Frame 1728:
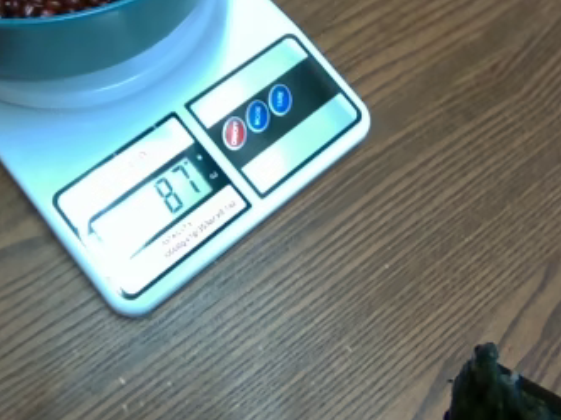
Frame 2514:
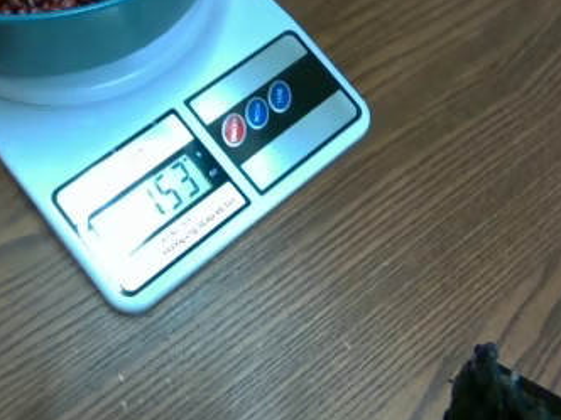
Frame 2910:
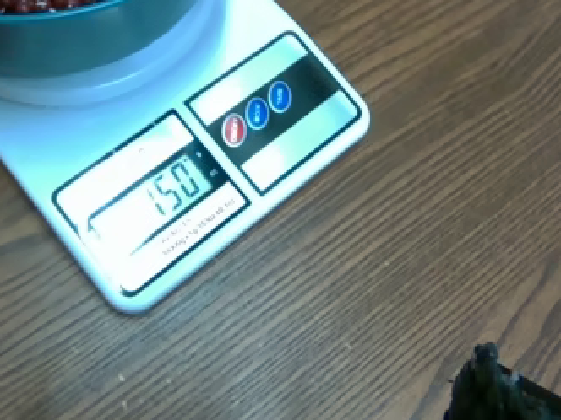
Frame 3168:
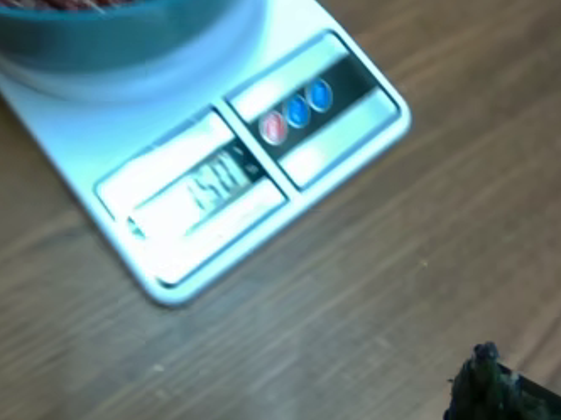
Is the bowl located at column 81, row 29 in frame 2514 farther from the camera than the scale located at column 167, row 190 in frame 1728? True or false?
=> False
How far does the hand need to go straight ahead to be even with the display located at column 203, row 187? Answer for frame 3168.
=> Around 15 cm
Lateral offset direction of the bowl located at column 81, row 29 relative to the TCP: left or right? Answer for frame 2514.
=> Left
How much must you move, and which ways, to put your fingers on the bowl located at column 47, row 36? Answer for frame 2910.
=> Left 5 cm; up 4 cm; forward 11 cm
